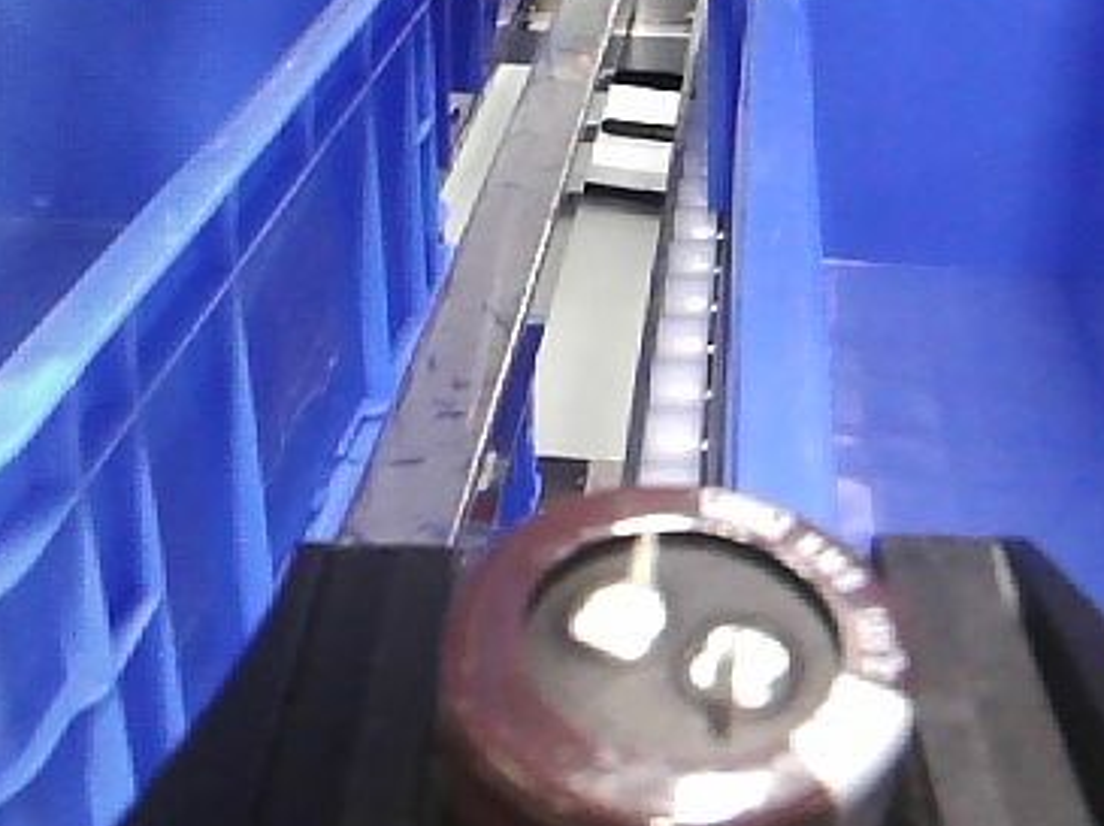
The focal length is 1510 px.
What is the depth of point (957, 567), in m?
0.109
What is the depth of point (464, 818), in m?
0.086
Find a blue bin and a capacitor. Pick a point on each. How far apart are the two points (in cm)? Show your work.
Blue bin: at (65, 158), depth ≈ 66.2 cm
Capacitor: at (676, 670), depth ≈ 9.0 cm
Difference across the image ≈ 26.8 cm
Depth difference = 66.2 - 9.0 = 57.2 cm
Total distance = √(difference across the image² + depth difference²) = √(26.8² + 57.2²) = 63.2 cm
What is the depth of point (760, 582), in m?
0.098
